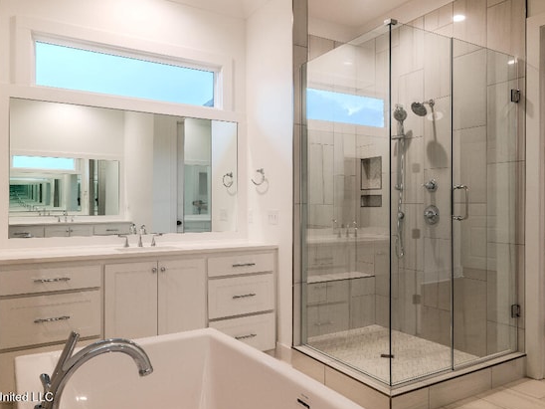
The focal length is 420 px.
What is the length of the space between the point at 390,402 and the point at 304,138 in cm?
191

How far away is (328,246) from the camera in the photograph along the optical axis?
10.2 feet

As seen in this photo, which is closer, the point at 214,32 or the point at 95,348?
the point at 95,348

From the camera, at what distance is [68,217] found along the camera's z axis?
10.5 ft

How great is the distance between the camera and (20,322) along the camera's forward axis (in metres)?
2.48

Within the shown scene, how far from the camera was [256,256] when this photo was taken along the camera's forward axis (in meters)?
3.30

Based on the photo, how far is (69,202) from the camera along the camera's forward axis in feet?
10.5

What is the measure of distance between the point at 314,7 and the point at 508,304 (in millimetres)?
2719

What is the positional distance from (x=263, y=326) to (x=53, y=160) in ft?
6.65

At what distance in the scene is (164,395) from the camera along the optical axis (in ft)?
5.99

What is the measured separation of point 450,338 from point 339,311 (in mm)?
771

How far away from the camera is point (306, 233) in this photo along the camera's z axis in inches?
127

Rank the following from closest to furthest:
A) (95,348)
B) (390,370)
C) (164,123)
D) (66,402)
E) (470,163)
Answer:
(95,348) < (66,402) < (390,370) < (470,163) < (164,123)

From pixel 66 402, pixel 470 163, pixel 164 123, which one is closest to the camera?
pixel 66 402

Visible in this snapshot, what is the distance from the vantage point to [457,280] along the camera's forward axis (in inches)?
117

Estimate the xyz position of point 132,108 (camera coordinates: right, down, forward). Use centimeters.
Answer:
(-114, -78, 342)

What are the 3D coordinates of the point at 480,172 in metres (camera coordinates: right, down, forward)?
(1.49, -0.23, 2.96)

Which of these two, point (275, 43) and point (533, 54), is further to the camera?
point (275, 43)

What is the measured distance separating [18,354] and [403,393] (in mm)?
2220

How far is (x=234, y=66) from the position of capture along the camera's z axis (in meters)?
3.86

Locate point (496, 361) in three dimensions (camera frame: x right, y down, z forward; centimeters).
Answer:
(149, 104, 274)

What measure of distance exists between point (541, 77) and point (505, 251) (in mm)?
1219

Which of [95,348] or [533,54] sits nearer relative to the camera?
[95,348]
